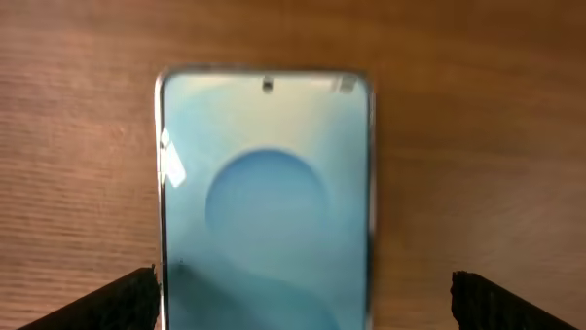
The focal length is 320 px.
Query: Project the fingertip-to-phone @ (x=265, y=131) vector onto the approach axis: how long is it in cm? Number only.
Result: 2.9
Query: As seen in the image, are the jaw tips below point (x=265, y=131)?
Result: yes
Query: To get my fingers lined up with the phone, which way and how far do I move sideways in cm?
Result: left 1.5
